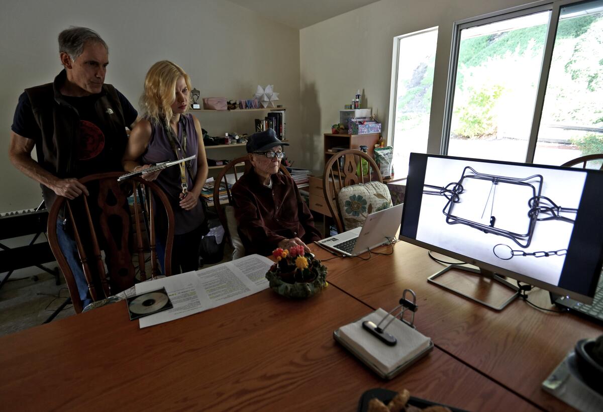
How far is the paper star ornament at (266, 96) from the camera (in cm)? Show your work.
Opposite edges: (254, 96), (278, 96)
Physical size ≈ 25.9 cm
Apparent size = 278 − 254 = 24 px
Focal length ≈ 310 px
Distance = focal length × physical size / apparent size = 310 × 25.9 / 24 = 334.5 cm
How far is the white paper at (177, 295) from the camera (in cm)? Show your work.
Opposite edges: (138, 319), (208, 301)
Physical size ≈ 23.6 cm
Apparent size = √((208 − 138)² + (319 − 301)²) = 72 px
Distance = focal length × physical size / apparent size = 310 × 23.6 / 72 = 101.6 cm
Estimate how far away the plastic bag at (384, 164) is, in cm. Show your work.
Opposite edges: (387, 146), (387, 178)
Physical size ≈ 30.8 cm
Apparent size = 178 − 146 = 32 px
Distance = focal length × physical size / apparent size = 310 × 30.8 / 32 = 298.4 cm
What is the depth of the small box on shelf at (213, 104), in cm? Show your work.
Opposite edges: (202, 104), (227, 104)
Physical size ≈ 24.2 cm
Apparent size = 227 − 202 = 25 px
Distance = focal length × physical size / apparent size = 310 × 24.2 / 25 = 300.1 cm
